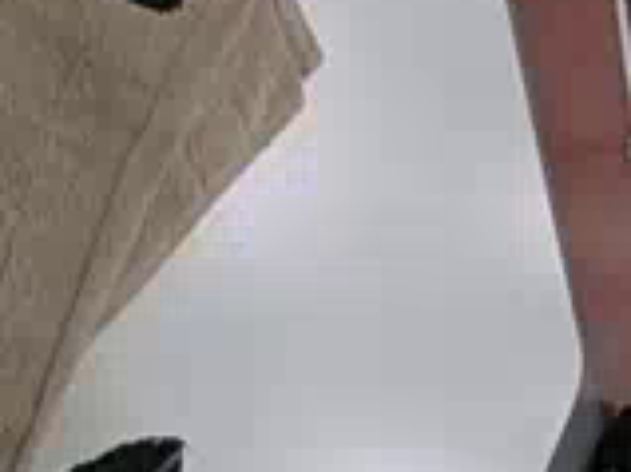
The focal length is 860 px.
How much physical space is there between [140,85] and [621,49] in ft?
10.650

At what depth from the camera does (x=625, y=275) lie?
11.878 ft

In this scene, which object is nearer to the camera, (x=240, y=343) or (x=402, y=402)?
(x=240, y=343)

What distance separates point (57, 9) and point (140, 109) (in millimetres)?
44

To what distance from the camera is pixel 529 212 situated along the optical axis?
63.2 centimetres

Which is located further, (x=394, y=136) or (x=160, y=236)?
(x=394, y=136)

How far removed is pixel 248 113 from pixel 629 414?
3.566 metres

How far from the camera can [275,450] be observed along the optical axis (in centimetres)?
42.3

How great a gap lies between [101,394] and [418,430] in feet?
0.820

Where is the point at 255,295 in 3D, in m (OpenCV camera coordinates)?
(-0.024, 0.026, 0.399)

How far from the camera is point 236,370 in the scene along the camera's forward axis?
1.294 feet

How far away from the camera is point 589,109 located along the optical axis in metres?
3.030

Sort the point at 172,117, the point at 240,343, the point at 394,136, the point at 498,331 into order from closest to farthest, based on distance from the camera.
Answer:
the point at 172,117
the point at 240,343
the point at 394,136
the point at 498,331

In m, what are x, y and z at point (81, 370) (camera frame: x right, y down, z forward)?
(-0.079, 0.047, 0.329)

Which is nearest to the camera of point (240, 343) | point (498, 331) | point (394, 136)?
point (240, 343)

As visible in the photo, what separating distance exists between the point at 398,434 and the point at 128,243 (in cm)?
25.1

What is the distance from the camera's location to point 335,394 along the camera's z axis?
457mm

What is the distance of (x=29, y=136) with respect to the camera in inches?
11.40

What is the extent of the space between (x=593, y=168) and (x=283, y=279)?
9.600 feet

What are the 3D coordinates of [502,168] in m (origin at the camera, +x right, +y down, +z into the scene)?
(0.129, -0.047, 0.584)

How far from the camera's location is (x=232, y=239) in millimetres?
382

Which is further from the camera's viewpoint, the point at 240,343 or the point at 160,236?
the point at 240,343

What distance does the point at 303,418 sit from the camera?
0.437 meters
